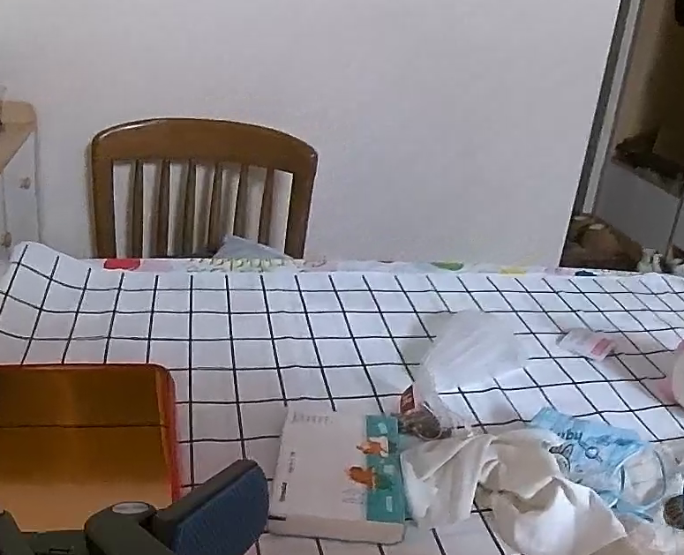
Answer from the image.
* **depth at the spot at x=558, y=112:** 1.498 m
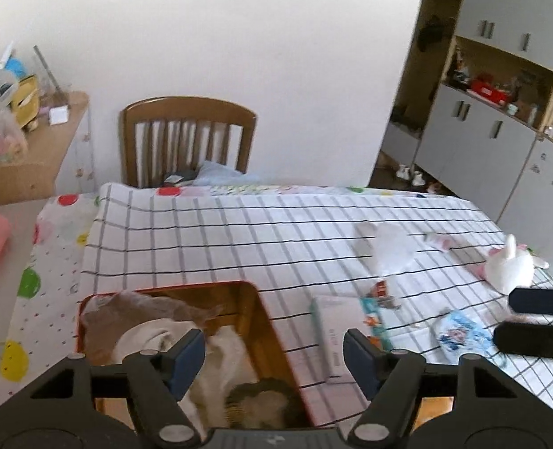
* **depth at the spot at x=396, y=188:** 2.641 m
